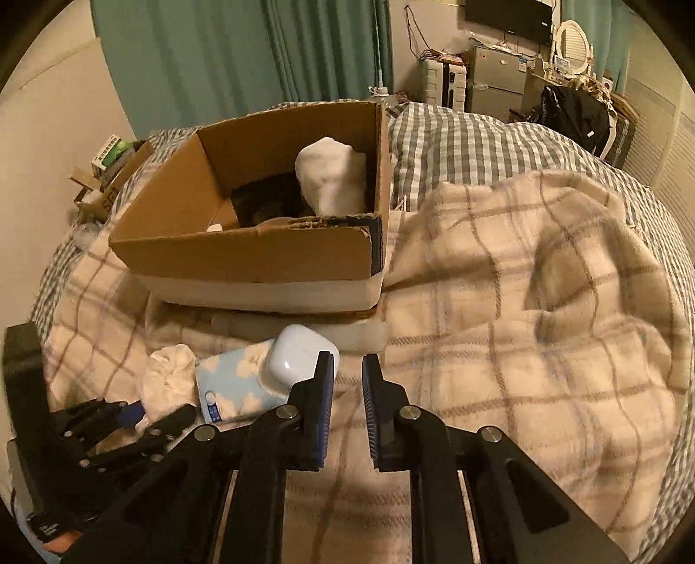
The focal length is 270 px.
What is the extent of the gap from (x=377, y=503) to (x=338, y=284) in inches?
5.10

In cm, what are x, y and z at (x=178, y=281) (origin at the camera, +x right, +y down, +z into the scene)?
(-13.1, -0.7, 17.9)

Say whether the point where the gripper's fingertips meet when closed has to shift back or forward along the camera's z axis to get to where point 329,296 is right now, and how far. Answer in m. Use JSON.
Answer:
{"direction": "forward", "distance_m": 0.053}

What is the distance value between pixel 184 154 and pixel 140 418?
26.6 centimetres

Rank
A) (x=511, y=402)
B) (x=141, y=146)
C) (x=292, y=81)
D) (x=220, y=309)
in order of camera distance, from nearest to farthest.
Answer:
(x=511, y=402) < (x=220, y=309) < (x=141, y=146) < (x=292, y=81)

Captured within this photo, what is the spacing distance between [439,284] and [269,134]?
237 millimetres

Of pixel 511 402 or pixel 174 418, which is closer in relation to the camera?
pixel 511 402

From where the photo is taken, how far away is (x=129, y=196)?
0.968 ft

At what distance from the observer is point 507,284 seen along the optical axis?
0.181 m

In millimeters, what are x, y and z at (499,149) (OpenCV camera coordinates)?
(189, -176, 259)

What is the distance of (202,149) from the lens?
0.257 meters

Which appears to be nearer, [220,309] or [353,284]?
[353,284]

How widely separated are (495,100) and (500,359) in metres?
1.976

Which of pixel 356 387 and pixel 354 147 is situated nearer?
pixel 356 387

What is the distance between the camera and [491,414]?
0.113 m

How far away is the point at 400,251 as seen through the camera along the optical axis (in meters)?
0.241

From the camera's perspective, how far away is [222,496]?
50 millimetres

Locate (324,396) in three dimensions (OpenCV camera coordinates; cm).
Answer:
(-0.8, 3.5, 8.5)

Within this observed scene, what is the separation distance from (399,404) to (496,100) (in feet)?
6.724

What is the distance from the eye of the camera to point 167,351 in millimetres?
184

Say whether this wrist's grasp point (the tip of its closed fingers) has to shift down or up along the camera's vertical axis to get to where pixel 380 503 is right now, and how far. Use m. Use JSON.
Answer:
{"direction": "down", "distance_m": 0.064}

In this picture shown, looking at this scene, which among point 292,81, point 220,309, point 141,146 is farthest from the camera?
point 292,81

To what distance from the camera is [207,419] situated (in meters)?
0.157

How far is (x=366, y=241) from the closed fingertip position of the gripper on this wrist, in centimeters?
6.3

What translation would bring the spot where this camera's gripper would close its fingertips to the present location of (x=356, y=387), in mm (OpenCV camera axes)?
(5, 28, 43)

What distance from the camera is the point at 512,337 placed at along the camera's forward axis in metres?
0.161

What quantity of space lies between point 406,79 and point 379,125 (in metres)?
2.081
